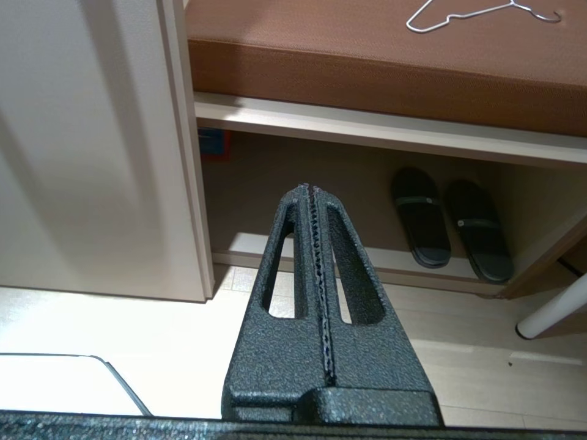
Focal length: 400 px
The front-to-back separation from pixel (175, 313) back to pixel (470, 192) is 148 mm.
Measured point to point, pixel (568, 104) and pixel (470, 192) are 401 mm apart.
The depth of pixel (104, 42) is 382 mm.
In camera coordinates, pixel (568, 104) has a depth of 583 mm.
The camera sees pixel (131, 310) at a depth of 810 mm.
